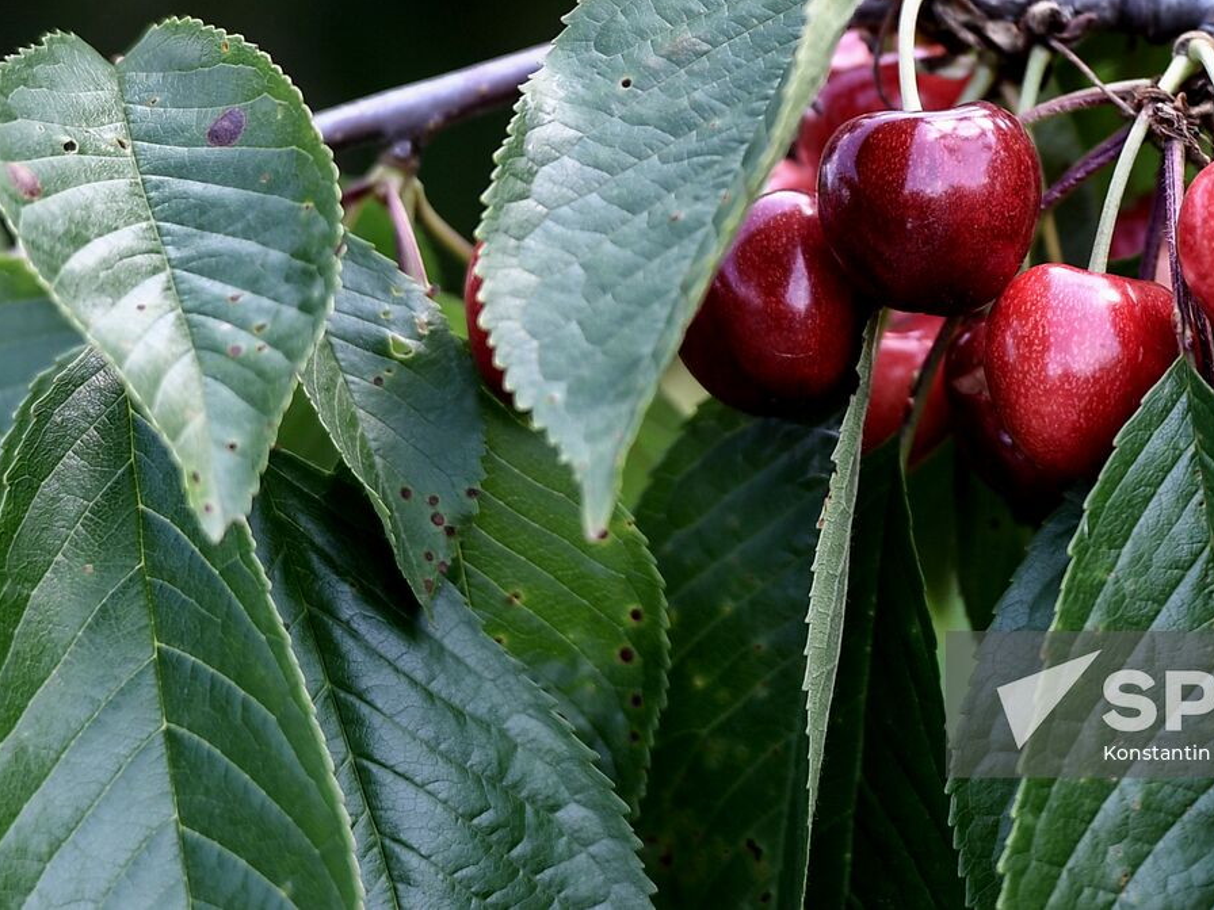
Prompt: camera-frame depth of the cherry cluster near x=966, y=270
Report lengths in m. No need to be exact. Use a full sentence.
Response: The camera is separated from the cherry cluster near x=966, y=270 by 0.26 metres.

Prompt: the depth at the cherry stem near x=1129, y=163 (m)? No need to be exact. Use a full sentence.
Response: The estimated depth of the cherry stem near x=1129, y=163 from the camera is 0.26 metres.

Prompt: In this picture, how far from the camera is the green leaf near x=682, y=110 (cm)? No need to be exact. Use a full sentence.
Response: The range from the camera to the green leaf near x=682, y=110 is 24 centimetres.

